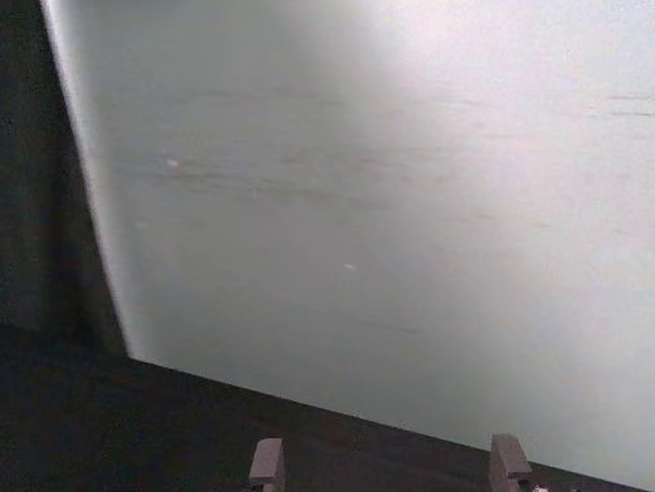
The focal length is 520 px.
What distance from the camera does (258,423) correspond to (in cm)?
46.3

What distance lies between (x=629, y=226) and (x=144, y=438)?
0.56 m

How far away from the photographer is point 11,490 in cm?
40.2

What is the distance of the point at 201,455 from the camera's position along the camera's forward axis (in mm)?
426

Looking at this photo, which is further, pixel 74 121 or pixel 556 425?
pixel 74 121

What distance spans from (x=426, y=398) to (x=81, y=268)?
0.60 m

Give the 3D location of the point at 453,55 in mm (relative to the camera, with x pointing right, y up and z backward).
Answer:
(155, 232, -630)

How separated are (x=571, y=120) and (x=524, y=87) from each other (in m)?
0.07

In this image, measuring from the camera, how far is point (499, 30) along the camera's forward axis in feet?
1.97

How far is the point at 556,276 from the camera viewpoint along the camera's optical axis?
0.64 m

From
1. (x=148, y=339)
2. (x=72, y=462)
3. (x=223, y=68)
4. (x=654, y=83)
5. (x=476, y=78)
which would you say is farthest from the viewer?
(x=148, y=339)

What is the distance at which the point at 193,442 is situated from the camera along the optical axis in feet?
1.45

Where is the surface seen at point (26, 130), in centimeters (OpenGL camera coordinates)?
(-47.2, 18.1, -83.5)

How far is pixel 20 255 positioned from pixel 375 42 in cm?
66.5

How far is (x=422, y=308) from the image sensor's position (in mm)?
732

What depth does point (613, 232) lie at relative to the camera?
0.60 meters

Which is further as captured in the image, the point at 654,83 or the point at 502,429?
the point at 502,429

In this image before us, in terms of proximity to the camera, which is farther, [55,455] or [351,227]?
[351,227]

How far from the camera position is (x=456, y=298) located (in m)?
0.70

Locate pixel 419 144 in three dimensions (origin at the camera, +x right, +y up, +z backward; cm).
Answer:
(12.1, 13.2, -67.5)

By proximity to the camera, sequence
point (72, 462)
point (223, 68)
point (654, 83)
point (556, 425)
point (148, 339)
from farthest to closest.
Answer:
1. point (148, 339)
2. point (223, 68)
3. point (556, 425)
4. point (654, 83)
5. point (72, 462)

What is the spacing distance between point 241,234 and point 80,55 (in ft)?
1.36

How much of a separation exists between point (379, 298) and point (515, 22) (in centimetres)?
39.9
